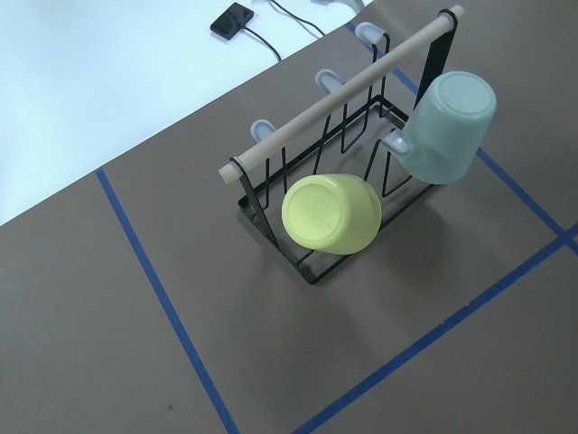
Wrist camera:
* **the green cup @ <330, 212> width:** 0.063 metres
